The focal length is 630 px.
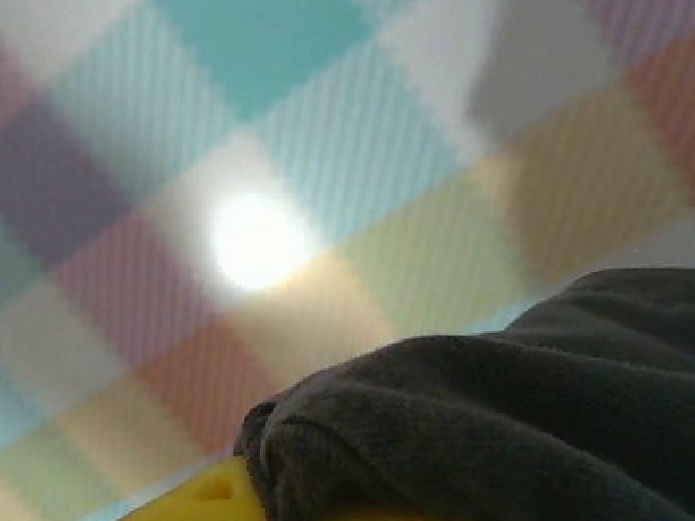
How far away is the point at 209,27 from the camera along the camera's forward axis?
1.085ft

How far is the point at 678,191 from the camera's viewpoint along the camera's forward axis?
35.3cm

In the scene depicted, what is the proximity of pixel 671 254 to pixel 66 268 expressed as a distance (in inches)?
14.45

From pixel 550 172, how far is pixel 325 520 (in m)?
0.312

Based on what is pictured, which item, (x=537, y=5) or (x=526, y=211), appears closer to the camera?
(x=537, y=5)

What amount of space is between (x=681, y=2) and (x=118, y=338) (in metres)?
0.376

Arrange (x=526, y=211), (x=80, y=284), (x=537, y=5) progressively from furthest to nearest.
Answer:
(x=80, y=284), (x=526, y=211), (x=537, y=5)

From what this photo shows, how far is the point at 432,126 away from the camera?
346 millimetres

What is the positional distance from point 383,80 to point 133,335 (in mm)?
235

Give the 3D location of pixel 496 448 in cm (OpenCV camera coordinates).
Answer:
(1.6, 2.1, 7.2)

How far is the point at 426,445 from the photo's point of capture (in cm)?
7.1

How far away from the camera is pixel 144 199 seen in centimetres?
37.4

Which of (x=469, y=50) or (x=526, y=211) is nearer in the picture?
(x=469, y=50)

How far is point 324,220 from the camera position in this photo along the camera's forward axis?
37.2 cm

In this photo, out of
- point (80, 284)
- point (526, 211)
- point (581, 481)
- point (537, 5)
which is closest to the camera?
point (581, 481)

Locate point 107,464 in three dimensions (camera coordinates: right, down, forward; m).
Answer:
(-0.185, 0.158, 0.466)

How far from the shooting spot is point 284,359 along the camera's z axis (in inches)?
16.32

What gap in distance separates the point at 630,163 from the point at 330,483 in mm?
323

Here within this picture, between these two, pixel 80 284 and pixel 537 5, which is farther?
pixel 80 284

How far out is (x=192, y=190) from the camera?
0.370 m

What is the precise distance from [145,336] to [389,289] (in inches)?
6.63

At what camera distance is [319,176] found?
36.1 centimetres

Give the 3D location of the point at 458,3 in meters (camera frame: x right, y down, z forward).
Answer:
(0.055, -0.128, 0.320)
